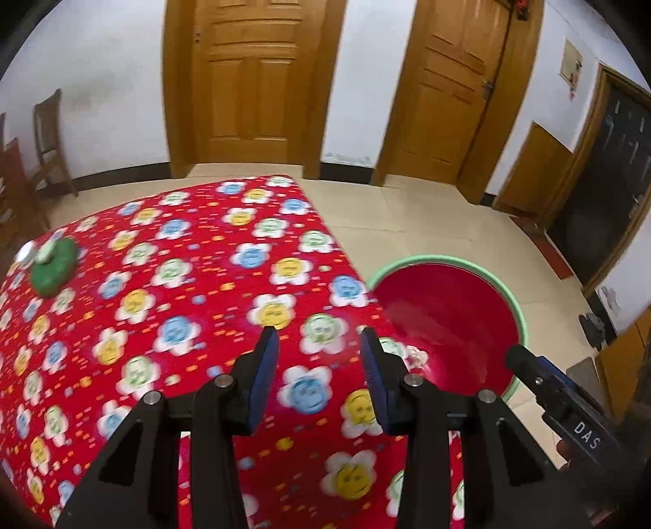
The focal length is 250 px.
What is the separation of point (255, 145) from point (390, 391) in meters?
1.735

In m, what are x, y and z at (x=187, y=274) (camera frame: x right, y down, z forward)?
(-0.134, 0.006, 0.224)

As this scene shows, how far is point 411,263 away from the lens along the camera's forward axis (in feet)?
1.127

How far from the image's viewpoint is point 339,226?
1.248 meters

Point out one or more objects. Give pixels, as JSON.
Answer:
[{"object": "white cap", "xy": [26, 254]}]

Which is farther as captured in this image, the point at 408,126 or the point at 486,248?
the point at 408,126

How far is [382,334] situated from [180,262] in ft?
0.695

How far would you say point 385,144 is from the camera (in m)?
1.379

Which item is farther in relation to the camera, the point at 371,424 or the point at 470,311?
the point at 470,311

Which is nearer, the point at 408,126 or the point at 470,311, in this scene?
the point at 470,311

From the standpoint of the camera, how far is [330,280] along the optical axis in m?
0.241

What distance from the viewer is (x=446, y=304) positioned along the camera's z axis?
0.382m

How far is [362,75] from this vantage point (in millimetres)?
1043

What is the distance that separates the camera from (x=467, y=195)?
70.02 inches

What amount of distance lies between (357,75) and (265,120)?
2.158ft

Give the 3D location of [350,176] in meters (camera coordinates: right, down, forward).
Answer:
(0.176, -0.596, 1.535)

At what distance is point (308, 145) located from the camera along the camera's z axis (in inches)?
53.53

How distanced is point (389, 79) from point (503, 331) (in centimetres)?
138.1
